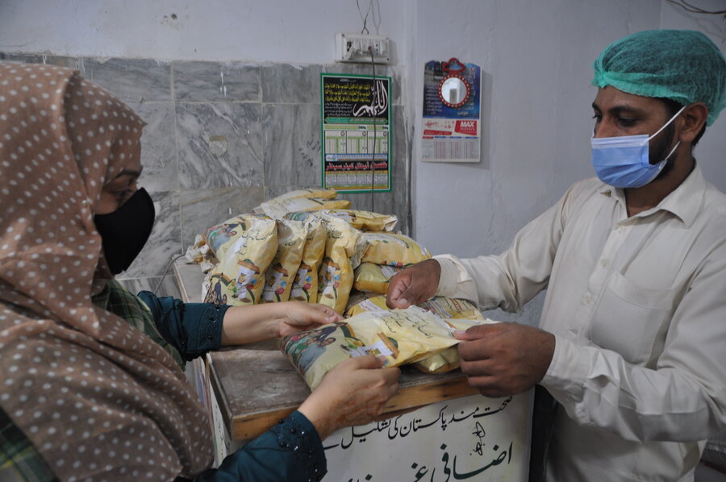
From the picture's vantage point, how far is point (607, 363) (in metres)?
1.01

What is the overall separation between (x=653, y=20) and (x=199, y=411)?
12.9ft

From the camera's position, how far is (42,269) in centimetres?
68

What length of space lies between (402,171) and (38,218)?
2356 mm

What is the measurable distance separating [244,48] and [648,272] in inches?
85.9

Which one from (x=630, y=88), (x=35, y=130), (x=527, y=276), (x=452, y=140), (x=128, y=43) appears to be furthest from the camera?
(x=452, y=140)

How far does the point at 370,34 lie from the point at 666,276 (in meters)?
2.13

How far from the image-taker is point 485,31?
9.58 feet

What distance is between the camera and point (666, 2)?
344 centimetres

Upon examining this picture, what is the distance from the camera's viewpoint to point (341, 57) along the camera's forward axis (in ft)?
8.79

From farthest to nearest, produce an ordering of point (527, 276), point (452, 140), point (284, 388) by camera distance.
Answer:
point (452, 140)
point (527, 276)
point (284, 388)

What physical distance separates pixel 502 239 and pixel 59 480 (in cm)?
291

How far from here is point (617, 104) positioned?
128 cm

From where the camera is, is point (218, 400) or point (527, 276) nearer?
point (218, 400)

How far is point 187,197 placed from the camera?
8.36 ft

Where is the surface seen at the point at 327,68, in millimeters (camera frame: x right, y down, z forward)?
(-199, -953, 2688)

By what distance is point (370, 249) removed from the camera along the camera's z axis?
1.80 meters

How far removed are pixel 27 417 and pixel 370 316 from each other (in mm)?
719

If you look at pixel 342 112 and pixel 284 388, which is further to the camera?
pixel 342 112

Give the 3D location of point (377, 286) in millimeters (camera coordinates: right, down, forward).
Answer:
(49, 159, 1695)

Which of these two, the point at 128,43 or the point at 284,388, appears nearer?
the point at 284,388

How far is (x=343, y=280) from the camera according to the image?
63.6 inches

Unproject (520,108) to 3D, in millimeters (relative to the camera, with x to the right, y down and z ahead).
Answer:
(1010, -850, 3109)
